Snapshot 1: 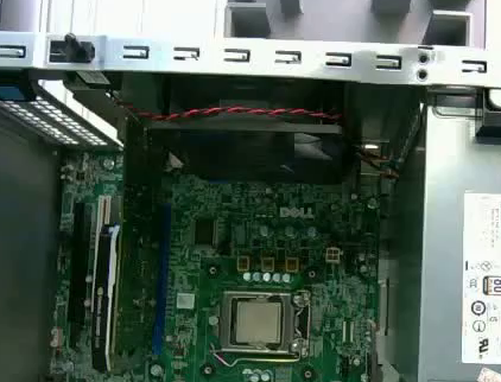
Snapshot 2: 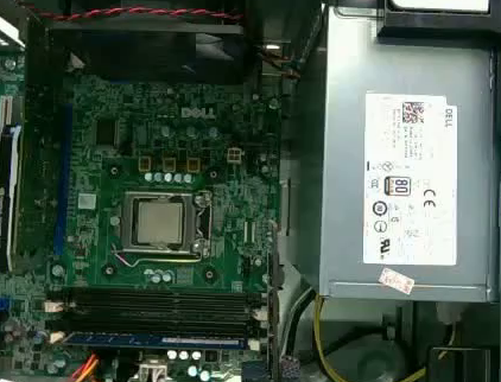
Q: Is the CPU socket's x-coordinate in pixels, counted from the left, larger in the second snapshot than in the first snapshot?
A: no
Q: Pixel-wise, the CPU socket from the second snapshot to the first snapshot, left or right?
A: right
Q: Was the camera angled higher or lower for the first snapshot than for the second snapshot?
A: higher
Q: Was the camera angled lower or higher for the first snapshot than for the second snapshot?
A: higher
